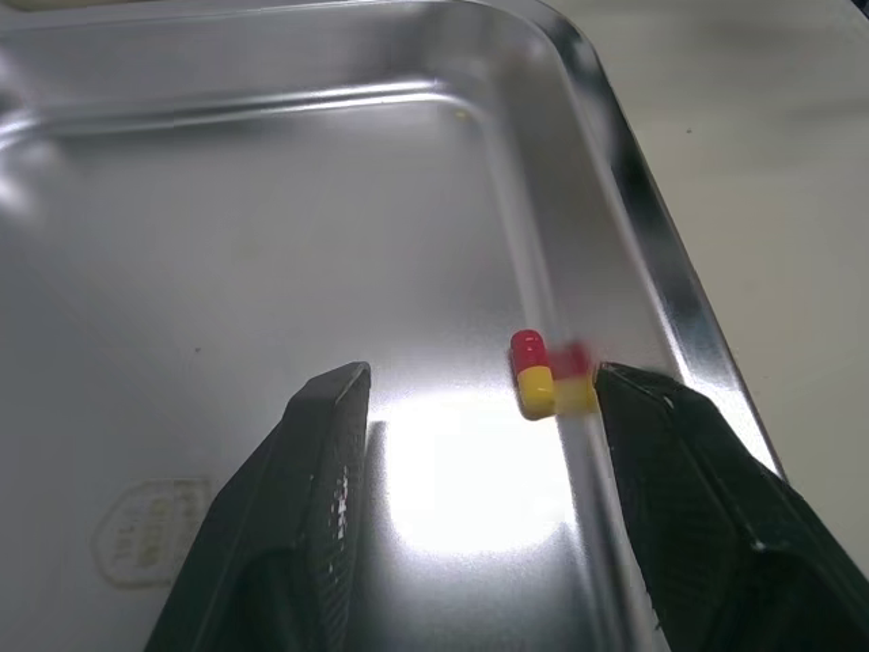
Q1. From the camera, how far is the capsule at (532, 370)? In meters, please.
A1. 0.117 m.

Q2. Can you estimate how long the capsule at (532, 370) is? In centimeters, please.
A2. 2.0 cm.

